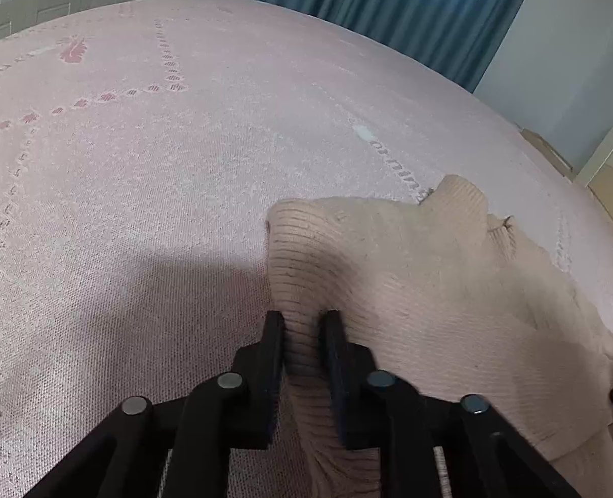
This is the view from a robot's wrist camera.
Note to self: check how much farther the spot at x=352, y=155 is from the camera than the spot at x=237, y=231. Use inches. Round it.
Answer: Approx. 4 in
Tell me the distance from the viewpoint to the spot at x=160, y=34. Use inches. Round it.
Answer: Approx. 14 in
What is the distance between the camera and the spot at x=400, y=169 in inches? Round it.
Answer: Approx. 11 in
Which object has the greater depth, the spot at x=251, y=277 or the spot at x=69, y=108?
Answer: The spot at x=69, y=108
Measure the spot at x=160, y=34 to the spot at x=69, y=108, straight line. Use inches. Round it.
Answer: Approx. 11 in
Has the spot at x=171, y=308 got more than 2.1 in of space between it and the camera? Write 1 for yes and 0 for no.
Answer: 1
